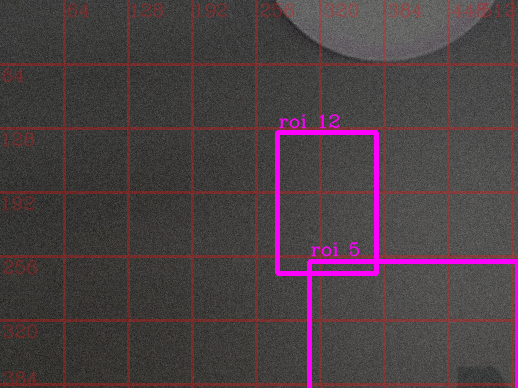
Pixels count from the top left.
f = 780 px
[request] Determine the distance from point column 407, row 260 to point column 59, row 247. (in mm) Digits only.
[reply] 299
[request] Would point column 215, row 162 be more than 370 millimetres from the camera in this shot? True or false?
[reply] true
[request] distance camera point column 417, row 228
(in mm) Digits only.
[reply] 659
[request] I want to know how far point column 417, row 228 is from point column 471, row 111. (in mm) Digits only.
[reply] 110
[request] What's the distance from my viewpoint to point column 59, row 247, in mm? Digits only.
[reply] 680
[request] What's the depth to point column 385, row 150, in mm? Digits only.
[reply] 638
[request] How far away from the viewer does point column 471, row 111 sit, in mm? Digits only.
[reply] 623
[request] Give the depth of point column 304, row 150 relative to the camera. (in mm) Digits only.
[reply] 641
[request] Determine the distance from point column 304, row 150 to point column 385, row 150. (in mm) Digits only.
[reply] 66
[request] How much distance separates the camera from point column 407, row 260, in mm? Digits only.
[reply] 670
